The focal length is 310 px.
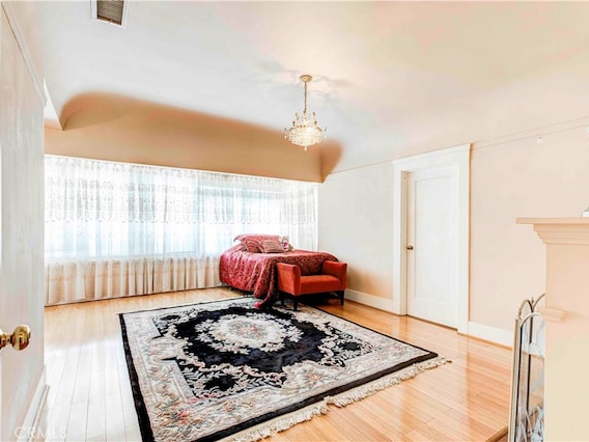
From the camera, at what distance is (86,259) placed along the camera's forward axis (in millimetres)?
4501

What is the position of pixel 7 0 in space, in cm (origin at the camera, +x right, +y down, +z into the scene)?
(-117, -90, 125)

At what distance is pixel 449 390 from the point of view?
228 centimetres

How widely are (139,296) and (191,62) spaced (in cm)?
364

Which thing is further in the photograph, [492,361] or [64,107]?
[64,107]

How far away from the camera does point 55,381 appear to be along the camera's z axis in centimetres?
224

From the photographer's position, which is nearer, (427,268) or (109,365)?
(109,365)

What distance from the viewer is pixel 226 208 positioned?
18.6 feet

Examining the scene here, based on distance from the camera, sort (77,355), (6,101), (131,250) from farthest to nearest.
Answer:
(131,250)
(77,355)
(6,101)

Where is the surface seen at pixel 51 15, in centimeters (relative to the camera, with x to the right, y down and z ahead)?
(-170, -144, 214)

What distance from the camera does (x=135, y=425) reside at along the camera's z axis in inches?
70.5

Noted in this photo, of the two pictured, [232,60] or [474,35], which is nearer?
[474,35]

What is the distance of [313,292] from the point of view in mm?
4307

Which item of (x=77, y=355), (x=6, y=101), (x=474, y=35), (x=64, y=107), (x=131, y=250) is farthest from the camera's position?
(x=131, y=250)

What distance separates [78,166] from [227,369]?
3.81m

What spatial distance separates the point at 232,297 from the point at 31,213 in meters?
3.47

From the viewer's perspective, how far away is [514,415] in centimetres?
132

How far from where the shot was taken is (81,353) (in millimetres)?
2737

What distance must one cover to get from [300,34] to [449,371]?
2911 mm

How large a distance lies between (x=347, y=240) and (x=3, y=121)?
457 cm

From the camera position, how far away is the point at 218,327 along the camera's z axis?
3436 millimetres

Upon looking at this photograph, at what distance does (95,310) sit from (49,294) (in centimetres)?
79

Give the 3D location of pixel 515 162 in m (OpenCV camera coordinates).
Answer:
(2.22, -0.59, 3.18)
